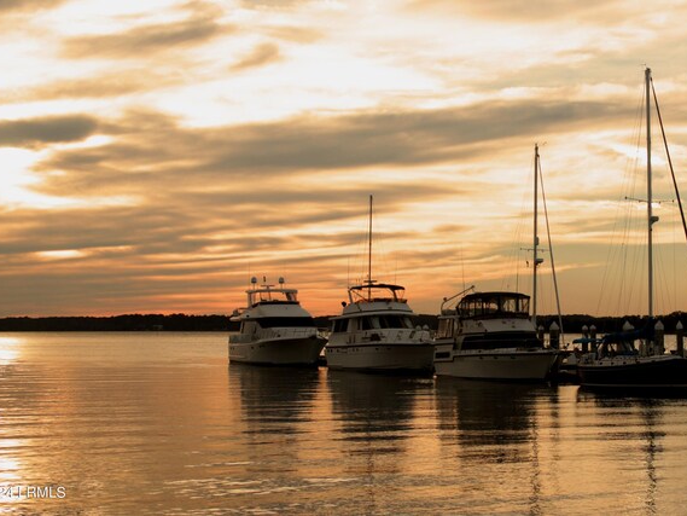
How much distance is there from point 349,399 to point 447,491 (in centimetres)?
2336

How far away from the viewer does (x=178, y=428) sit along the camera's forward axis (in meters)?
32.2

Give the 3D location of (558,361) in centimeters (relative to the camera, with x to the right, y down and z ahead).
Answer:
(1221, 590, 5462)

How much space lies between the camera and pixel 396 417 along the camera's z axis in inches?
1404

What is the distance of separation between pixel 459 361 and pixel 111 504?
37.4 m

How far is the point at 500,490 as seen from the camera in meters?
20.8

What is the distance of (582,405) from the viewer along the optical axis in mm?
40464

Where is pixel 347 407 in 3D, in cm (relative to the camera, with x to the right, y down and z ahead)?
(15, 612, 3944)

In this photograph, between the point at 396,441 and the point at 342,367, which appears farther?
the point at 342,367

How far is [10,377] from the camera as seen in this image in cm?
6863

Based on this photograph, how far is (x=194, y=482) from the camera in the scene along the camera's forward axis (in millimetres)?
21388

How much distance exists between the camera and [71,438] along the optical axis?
2945 centimetres

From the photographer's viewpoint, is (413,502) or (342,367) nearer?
(413,502)

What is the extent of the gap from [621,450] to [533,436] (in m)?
3.66

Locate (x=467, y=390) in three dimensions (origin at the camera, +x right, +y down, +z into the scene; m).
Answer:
(6.21, 6.63, 48.05)

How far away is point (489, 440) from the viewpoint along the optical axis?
28.9 metres

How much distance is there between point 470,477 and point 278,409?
60.5 feet

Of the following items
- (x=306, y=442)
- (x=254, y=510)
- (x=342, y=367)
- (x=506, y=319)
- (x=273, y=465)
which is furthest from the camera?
(x=342, y=367)

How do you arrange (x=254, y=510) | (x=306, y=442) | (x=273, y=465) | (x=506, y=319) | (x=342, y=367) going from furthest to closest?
(x=342, y=367) → (x=506, y=319) → (x=306, y=442) → (x=273, y=465) → (x=254, y=510)

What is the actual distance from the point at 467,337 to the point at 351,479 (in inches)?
1336

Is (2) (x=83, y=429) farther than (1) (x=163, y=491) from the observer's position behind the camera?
Yes

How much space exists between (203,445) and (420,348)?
114ft

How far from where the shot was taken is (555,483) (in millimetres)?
21486
